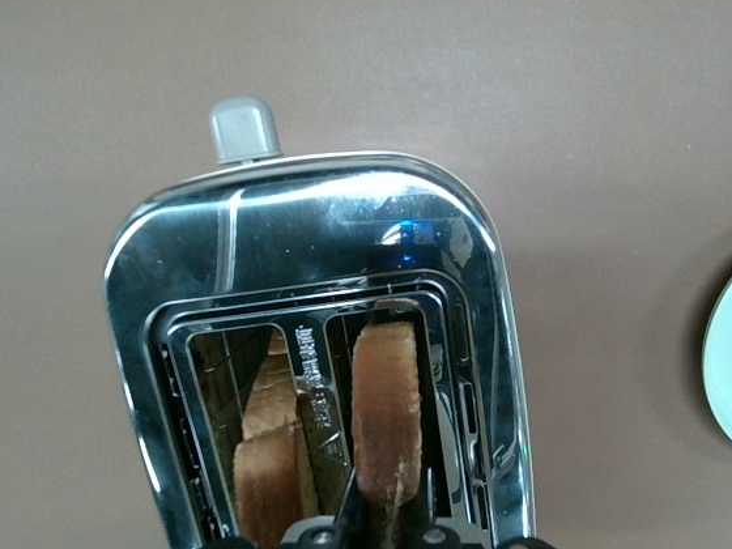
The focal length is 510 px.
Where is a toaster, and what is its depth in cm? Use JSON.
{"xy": [266, 250], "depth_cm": 17.6}
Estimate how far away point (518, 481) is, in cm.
20.3
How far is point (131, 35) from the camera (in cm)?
32.7
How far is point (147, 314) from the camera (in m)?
0.184
